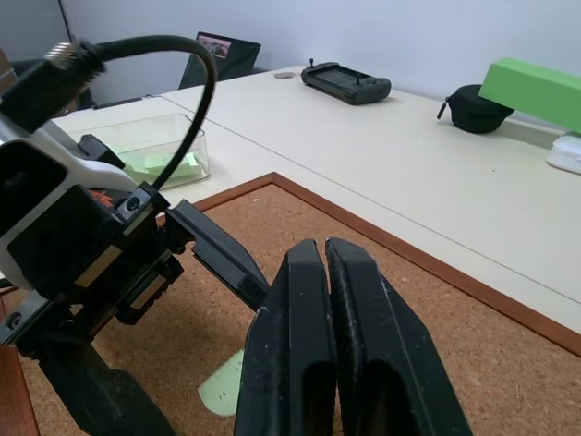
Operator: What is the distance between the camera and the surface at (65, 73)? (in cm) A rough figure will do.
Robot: ~11 cm.
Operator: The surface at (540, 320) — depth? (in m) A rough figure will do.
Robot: ~0.24 m.
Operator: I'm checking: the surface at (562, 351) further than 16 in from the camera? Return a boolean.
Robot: False
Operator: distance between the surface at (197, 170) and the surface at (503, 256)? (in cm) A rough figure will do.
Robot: ~33 cm.
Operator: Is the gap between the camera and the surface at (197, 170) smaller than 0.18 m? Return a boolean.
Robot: False
